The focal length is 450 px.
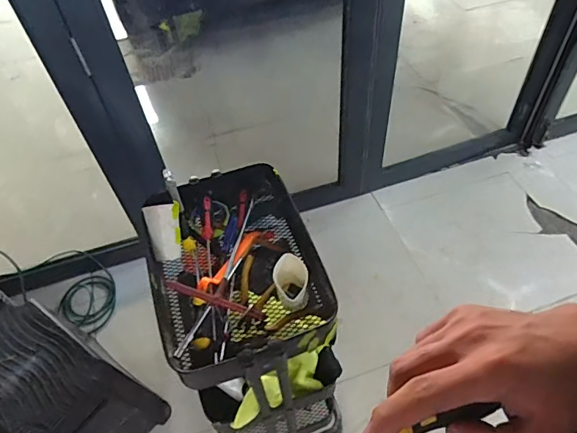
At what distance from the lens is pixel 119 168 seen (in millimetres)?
1447

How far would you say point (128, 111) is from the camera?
1.332 metres

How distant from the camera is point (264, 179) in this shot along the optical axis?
1.002m

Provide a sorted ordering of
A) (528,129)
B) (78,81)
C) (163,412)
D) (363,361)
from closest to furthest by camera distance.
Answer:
(78,81) < (163,412) < (363,361) < (528,129)

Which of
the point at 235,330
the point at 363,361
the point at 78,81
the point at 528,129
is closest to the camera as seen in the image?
the point at 235,330

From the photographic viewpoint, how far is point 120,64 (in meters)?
1.236

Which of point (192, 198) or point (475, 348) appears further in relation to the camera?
point (192, 198)

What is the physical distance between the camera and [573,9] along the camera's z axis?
4.352ft

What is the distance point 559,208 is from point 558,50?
61.6 centimetres

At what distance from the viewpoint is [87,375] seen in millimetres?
1109

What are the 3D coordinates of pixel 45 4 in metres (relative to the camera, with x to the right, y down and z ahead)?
(-0.592, -0.517, 1.093)

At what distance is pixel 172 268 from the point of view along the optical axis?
3.037ft

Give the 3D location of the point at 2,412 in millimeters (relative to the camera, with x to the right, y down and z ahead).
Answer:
(-679, 466, 1063)

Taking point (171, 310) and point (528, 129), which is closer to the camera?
point (171, 310)

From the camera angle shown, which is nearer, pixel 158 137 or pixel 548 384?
pixel 548 384

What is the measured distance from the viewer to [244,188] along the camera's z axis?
3.293ft

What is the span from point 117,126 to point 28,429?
0.835 meters

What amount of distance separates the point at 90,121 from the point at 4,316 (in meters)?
0.602

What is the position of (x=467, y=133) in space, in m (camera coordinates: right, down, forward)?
(0.923, -0.425, 2.301)

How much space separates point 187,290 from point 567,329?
660mm

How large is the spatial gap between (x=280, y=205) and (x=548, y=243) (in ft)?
4.053

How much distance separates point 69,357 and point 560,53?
1779mm

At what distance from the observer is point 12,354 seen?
1.164 m
